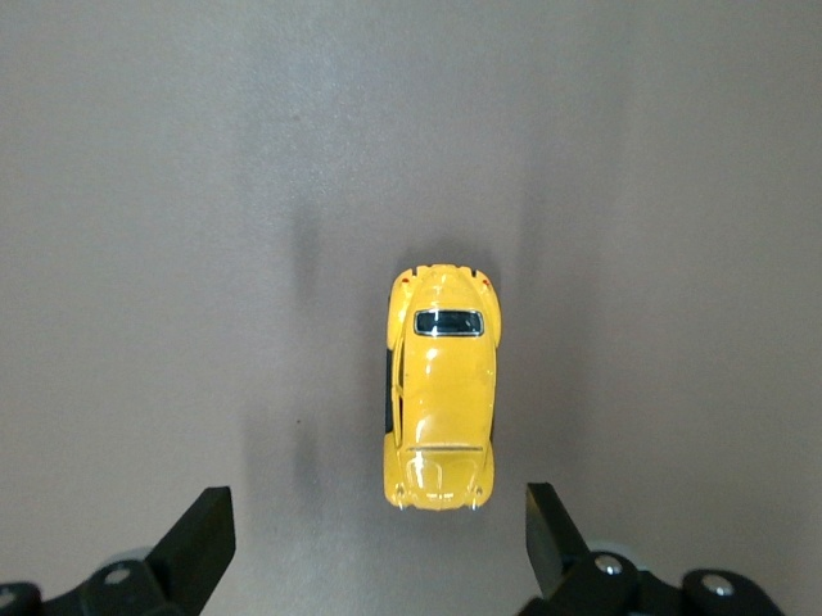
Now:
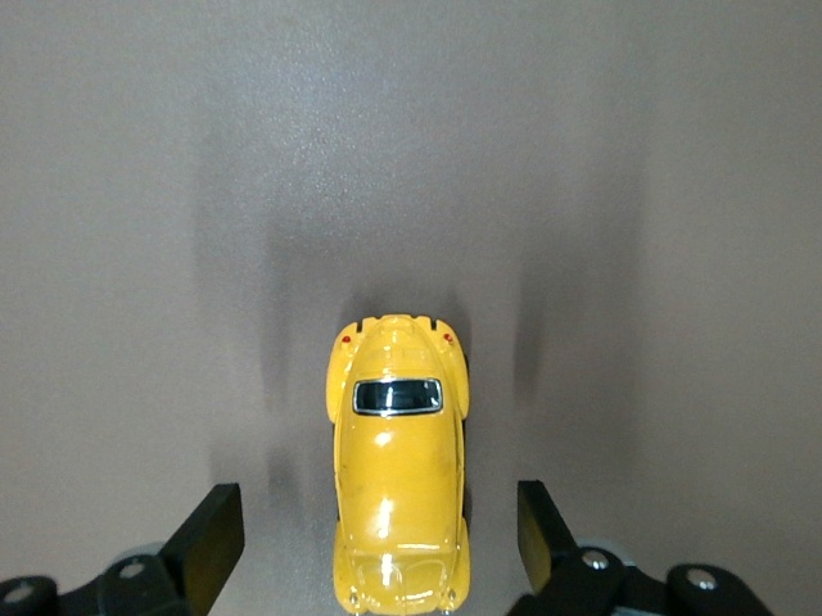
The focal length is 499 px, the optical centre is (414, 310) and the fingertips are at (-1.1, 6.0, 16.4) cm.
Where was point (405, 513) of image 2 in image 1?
[448, 416]
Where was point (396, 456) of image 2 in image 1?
[445, 368]
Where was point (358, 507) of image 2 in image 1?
[413, 409]
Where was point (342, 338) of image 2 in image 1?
[401, 279]
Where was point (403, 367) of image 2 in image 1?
[452, 301]
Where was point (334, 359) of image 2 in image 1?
[394, 298]
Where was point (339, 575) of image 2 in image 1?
[389, 473]
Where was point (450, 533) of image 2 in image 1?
[483, 433]
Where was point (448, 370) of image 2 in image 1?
[486, 306]
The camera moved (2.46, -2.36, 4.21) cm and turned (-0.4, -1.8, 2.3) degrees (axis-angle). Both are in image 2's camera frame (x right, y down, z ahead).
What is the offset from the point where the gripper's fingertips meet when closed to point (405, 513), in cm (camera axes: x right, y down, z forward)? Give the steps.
Same point in image 1: (448, 416)
Lens distortion: small
Without the rotation = (448, 416) rotated by (0.4, 1.8, -2.3) degrees = (468, 411)
Parallax in y = 411 − 513 = -102 px
Pixels from centre = 411 − 310 = 101 px
Depth = (focal length × move down − pixels from centre × move ahead) / parallax = (499 × (-2.36) − 101 × 4.21) / (-102) = (-1177.64 − 425.21) / (-102) = -1602.85 / (-102) = 15.7 cm
Right of the camera = (x − centre x) × depth / focal length = (405 − 414) × 15.7 / 499 = -0.3 cm
Down from the camera = (y − centre y) × depth / focal length = (513 − 310) × 15.7 / 499 = 6.4 cm
Offset = (right, down, depth) − fingertips = (-0.3, 6.4, 15.7) − (-1.1, 6.0, 16.4) = (0.8, 0.4, -0.7) cm
Between the fingers? yes
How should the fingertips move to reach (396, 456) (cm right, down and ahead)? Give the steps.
Same point in image 1: (445, 368)
Lens distortion: small
Without the rotation = (445, 368) rotated by (0.4, 1.8, -2.3) degrees = (463, 363)
Parallax in y = 363 − 456 = -93 px
Pixels from centre = 363 − 310 = 53 px
Depth = (focal length × move down − pixels from centre × move ahead) / parallax = (499 × (-2.36) − 53 × 4.21) / (-93) = (-1177.64 − 223.13) / (-93) = -1400.77 / (-93) = 15.1 cm
Right of the camera = (x − centre x) × depth / focal length = (396 − 414) × 15.1 / 499 = -0.5 cm
Down from the camera = (y − centre y) × depth / focal length = (456 − 310) × 15.1 / 499 = 4.4 cm
Offset = (right, down, depth) − fingertips = (-0.5, 4.4, 15.1) − (-1.1, 6.0, 16.4) = (0.6, -1.6, -1.3) cm
Between the fingers? maybe
